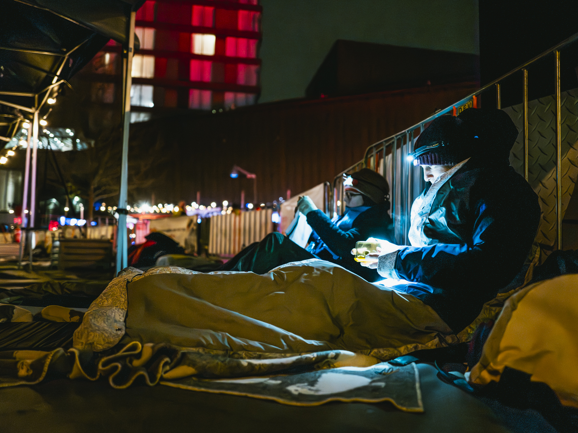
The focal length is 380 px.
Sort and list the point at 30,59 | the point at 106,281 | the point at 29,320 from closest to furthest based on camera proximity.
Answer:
the point at 29,320, the point at 106,281, the point at 30,59

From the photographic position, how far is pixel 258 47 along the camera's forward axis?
38935 mm

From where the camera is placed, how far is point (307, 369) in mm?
1614

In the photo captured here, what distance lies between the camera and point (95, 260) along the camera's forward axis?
6.69 meters

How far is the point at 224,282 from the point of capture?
1809 mm

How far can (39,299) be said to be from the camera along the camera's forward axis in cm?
300

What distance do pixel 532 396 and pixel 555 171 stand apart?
177 cm

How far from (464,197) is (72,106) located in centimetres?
1586

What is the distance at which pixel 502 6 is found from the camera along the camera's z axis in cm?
356

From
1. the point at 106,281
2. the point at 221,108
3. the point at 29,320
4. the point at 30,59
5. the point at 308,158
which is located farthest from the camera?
the point at 221,108

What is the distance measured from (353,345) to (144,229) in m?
12.8

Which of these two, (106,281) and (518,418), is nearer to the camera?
(518,418)

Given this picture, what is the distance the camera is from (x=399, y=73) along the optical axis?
19489mm

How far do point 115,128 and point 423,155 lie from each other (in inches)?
753

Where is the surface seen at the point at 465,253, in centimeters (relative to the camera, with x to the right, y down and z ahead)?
(78, 16, 164)

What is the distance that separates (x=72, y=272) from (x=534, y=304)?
7.04 metres

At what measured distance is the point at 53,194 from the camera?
71.3 feet

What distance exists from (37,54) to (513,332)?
5.84m

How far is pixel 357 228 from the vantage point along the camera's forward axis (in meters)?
3.15

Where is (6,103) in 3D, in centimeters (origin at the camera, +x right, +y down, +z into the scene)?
(-442, -178, 607)

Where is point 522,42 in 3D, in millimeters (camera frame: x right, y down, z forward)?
(2128, -1590, 3370)

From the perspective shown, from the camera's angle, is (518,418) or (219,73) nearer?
(518,418)

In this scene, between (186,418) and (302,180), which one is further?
(302,180)
